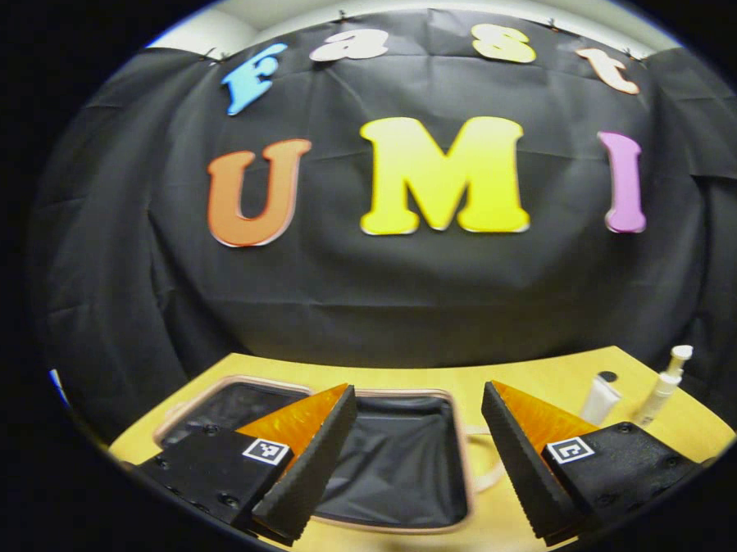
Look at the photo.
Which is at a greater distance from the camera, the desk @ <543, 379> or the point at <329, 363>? The point at <329, 363>.
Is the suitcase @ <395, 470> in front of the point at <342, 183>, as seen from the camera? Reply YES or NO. YES.
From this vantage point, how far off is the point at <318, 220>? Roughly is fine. 53 cm.
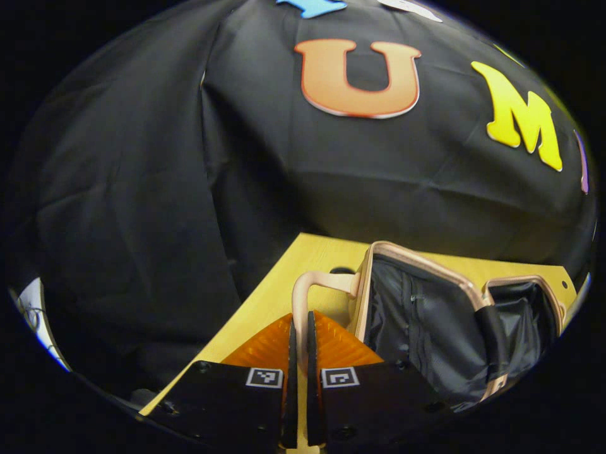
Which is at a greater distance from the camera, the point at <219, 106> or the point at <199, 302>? The point at <199, 302>.
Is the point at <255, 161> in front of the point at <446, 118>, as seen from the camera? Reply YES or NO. NO.
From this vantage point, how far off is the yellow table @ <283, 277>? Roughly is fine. 32 cm.
